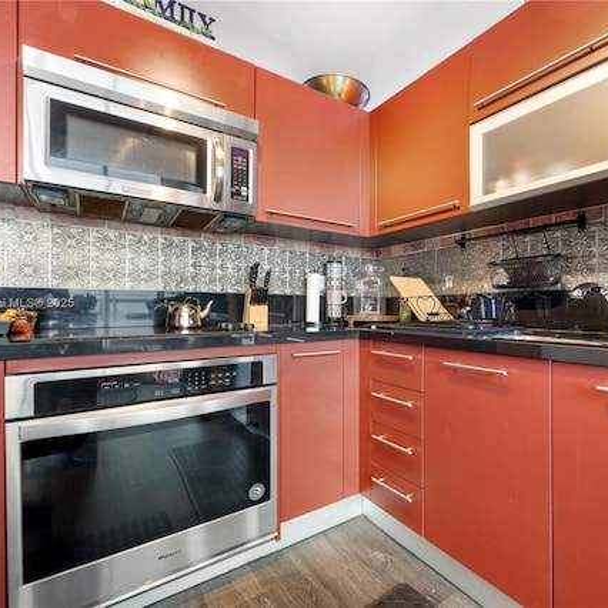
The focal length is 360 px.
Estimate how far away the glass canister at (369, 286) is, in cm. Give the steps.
Endpoints: (367, 263), (367, 314)
True size ≈ 34.1 cm
Size in the image = 314 - 263 = 51 px
Depth = focal length * true size / size in the image = 360 * 34.1 / 51 = 240.7 cm
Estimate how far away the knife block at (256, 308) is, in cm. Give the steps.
Endpoints: (256, 287), (256, 331)
True size ≈ 23.0 cm
Size in the image = 331 - 287 = 44 px
Depth = focal length * true size / size in the image = 360 * 23.0 / 44 = 188.2 cm
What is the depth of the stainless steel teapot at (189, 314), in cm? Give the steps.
Endpoints: (164, 302), (214, 302)
True size ≈ 22.4 cm
Size in the image = 214 - 164 = 50 px
Depth = focal length * true size / size in the image = 360 * 22.4 / 50 = 161.3 cm
